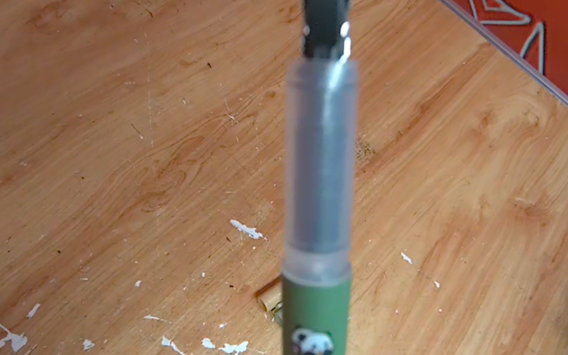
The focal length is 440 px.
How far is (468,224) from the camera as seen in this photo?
40.5cm

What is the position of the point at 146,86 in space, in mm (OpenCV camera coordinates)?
(-121, -72, 412)

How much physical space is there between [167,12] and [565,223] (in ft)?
1.438

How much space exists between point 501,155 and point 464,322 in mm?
182

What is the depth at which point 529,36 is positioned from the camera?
59.6 centimetres

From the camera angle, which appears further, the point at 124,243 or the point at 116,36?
the point at 116,36

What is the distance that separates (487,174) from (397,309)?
0.175 meters

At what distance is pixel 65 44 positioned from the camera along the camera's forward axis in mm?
418

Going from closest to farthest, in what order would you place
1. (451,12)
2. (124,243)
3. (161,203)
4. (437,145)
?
(124,243)
(161,203)
(437,145)
(451,12)

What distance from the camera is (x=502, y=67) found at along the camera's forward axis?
521 mm

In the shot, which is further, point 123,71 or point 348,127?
point 123,71

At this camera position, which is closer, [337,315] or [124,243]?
[337,315]

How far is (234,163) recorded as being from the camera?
0.390 metres

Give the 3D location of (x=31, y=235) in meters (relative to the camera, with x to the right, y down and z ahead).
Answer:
(-0.184, 0.042, 0.328)

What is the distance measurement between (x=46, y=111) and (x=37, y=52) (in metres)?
0.059

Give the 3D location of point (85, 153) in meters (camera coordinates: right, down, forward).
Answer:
(-0.159, -0.015, 0.369)

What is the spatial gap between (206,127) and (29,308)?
193 millimetres

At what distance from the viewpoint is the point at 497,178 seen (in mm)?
439

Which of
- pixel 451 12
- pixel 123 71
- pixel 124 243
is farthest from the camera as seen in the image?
pixel 451 12

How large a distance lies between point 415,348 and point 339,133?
1.045 ft

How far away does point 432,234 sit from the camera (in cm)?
39.2

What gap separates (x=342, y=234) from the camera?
2.68 inches

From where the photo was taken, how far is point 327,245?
6.7 centimetres
